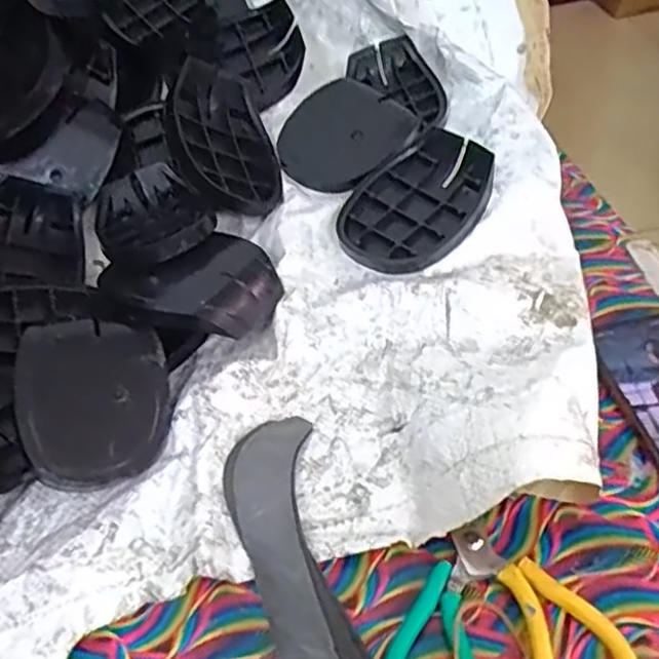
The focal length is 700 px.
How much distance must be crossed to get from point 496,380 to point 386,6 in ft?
1.360

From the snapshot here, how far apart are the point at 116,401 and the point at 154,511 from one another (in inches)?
2.88

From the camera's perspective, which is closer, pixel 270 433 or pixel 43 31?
pixel 270 433

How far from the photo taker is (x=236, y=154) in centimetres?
58.1

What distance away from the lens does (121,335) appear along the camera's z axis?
1.516ft

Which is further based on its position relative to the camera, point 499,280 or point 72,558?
point 499,280

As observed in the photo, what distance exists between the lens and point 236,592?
1.274ft

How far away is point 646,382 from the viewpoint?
0.452 m

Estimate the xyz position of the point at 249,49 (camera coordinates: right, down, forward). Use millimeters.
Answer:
(-73, -257, 641)

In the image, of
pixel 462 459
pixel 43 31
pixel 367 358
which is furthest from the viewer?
pixel 43 31

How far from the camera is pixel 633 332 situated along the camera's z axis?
48.2cm

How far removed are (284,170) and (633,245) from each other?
29.0cm

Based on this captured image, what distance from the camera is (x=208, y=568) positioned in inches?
15.18

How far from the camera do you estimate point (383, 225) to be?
55.0 centimetres

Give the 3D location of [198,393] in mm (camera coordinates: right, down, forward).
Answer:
(-85, 42, 456)

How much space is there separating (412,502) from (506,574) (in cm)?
6.6

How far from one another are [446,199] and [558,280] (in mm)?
111

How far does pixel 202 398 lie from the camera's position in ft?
1.484

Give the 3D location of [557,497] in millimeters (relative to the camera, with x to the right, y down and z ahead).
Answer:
(135, 99, 413)

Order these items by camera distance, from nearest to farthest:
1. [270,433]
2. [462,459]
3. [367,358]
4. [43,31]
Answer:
[462,459] → [270,433] → [367,358] → [43,31]

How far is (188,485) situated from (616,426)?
270mm

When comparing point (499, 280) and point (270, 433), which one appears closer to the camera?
point (270, 433)

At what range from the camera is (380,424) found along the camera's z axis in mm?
450
